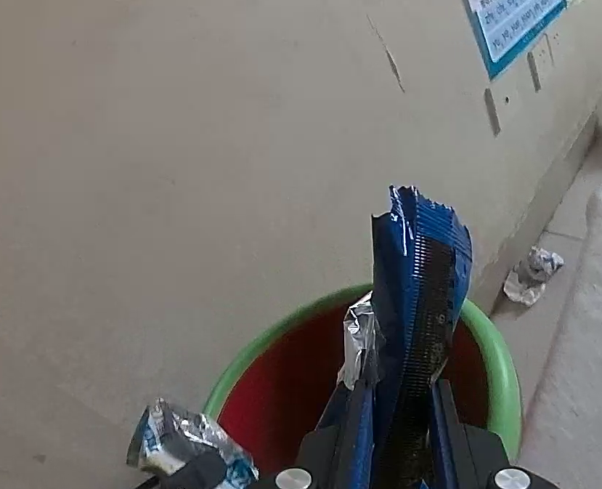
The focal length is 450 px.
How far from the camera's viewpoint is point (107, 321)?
388 millimetres

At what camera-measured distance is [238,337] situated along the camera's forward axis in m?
0.479

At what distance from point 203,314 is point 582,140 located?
95.9 cm

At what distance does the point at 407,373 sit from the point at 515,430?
0.478 ft

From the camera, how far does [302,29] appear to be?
43.4cm

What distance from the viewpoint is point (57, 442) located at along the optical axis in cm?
36.9

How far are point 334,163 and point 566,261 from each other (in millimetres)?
584

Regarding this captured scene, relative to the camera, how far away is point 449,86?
591mm

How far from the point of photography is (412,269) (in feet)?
0.359

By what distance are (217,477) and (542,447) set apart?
0.187 metres

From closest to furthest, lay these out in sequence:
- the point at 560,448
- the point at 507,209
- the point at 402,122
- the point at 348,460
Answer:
1. the point at 348,460
2. the point at 560,448
3. the point at 402,122
4. the point at 507,209

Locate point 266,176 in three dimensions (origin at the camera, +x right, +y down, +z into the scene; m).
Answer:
(-0.037, -0.070, 0.457)

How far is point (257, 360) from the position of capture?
0.370 metres

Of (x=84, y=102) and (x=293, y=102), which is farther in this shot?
(x=293, y=102)

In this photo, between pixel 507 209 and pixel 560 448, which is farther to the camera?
pixel 507 209

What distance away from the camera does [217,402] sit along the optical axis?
345 millimetres

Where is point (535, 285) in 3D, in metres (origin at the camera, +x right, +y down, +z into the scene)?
(0.454, 0.076, 0.780)

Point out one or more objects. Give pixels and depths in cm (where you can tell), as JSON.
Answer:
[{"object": "crumpled paper", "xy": [534, 273], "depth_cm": 78.8}, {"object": "dark blue snack wrapper", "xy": [423, 306], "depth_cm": 10.8}, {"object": "crumpled white-and-blue wrapper", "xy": [173, 437]}]
